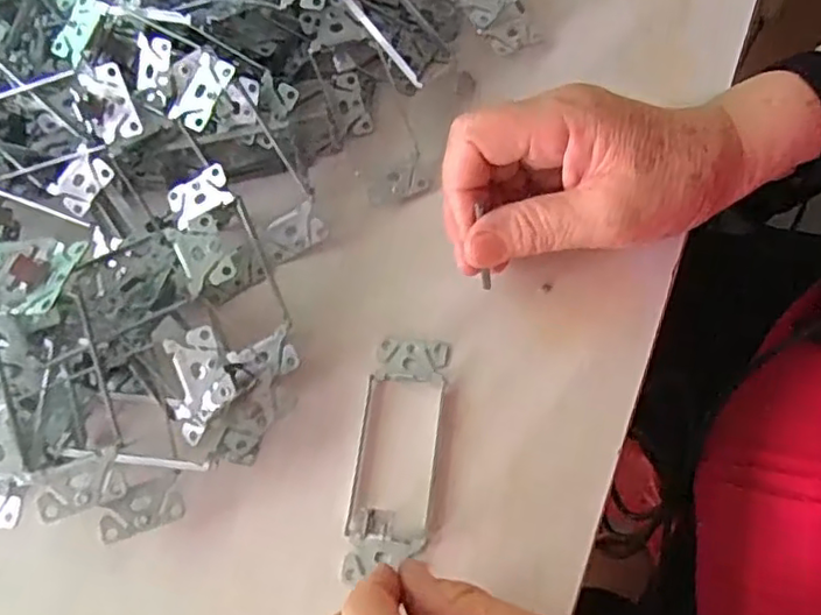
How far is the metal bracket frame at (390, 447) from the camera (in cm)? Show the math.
Edges: (385, 339), (355, 583)
True size ≈ 10.9 cm
Size in the image = sqrt((385 - 355)^2 + (583 - 339)^2) = 246 px
Focal length ≈ 710 px
Depth = focal length * true size / size in the image = 710 * 10.9 / 246 = 31.5 cm
